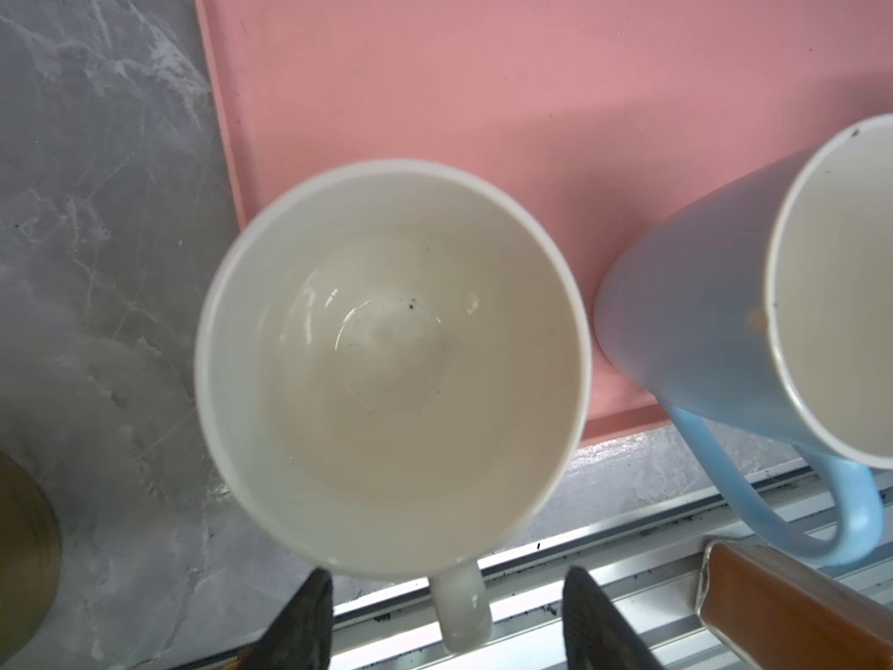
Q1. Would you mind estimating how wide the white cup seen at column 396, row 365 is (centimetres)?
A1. 8.1

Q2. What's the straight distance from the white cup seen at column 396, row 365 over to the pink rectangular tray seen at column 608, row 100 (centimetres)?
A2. 15.6

